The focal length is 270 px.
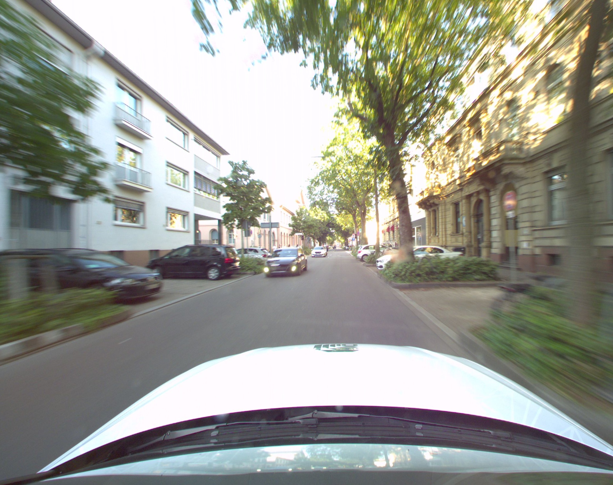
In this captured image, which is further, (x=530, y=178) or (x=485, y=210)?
(x=485, y=210)

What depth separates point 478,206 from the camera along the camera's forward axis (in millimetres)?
15714

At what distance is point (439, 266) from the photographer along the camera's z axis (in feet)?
30.1

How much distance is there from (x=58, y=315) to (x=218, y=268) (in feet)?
24.8

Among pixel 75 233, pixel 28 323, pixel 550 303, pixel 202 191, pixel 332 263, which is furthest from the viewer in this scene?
pixel 202 191

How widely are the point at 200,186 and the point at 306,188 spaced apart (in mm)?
11922

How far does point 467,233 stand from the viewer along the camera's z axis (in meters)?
16.0

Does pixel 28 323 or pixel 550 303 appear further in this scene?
pixel 28 323

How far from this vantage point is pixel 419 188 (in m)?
26.9

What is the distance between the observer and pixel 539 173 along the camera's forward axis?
1015cm

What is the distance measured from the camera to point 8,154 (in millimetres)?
5510

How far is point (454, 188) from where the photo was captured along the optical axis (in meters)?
18.4

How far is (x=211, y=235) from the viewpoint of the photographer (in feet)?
129

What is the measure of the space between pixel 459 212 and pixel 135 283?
19.2 metres

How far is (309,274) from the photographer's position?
13.9 meters

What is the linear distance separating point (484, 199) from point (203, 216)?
69.6 ft

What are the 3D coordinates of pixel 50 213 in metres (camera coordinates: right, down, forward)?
(-11.28, -1.26, 13.19)

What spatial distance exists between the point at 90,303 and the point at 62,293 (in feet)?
1.99

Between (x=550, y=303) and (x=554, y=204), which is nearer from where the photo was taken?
(x=550, y=303)

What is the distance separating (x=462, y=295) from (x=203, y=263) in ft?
35.4

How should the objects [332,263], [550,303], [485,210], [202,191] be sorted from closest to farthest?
1. [550,303]
2. [485,210]
3. [332,263]
4. [202,191]

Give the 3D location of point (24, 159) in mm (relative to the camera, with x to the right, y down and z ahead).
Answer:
(-5378, -1579, 5755)

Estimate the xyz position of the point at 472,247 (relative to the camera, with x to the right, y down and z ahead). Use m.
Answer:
(10.48, 0.32, 15.90)
